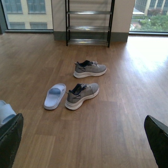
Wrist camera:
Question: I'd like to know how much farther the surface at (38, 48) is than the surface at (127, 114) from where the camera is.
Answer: 87.3 centimetres

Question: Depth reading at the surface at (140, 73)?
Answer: 124.5 centimetres

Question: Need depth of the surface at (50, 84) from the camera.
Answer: 105.2 centimetres

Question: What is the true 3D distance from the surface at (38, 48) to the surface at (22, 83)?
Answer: 76.7 centimetres

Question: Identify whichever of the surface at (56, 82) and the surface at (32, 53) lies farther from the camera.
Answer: The surface at (32, 53)

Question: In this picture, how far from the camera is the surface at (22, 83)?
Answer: 105.7 centimetres

